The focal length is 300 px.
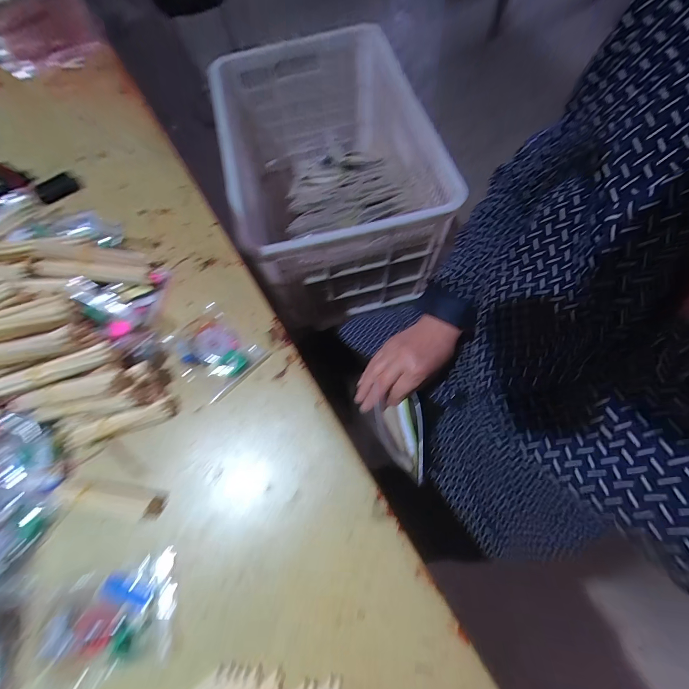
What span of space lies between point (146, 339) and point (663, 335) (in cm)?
43.2

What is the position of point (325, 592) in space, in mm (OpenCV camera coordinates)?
(-18, 226, 278)

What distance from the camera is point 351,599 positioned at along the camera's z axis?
0.898ft

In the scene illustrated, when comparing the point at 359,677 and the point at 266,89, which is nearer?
the point at 359,677

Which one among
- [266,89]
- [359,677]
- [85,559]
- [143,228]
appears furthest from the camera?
[266,89]

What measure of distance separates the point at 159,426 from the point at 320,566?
0.725 feet

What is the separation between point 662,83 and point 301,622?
46.3 centimetres

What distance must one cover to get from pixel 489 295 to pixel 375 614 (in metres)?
0.305

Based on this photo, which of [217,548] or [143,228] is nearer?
[217,548]

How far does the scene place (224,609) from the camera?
0.901ft

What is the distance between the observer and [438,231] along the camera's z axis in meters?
0.595

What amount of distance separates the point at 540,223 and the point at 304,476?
31.8 cm

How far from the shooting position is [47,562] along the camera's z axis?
292mm

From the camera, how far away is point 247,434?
0.326m

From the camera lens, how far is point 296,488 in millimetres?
309

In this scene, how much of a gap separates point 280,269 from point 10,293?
35.9cm

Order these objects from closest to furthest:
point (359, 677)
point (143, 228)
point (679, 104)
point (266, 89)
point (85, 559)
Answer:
1. point (679, 104)
2. point (359, 677)
3. point (85, 559)
4. point (143, 228)
5. point (266, 89)

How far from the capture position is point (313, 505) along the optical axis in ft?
0.997

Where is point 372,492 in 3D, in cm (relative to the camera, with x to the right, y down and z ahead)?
(2.8, 14.7, 30.1)

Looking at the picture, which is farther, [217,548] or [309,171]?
[309,171]

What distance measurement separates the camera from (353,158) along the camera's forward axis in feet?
2.871

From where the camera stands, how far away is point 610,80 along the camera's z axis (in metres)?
0.209

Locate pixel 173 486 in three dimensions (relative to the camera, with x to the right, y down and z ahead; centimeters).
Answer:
(-17.5, 14.5, 31.2)
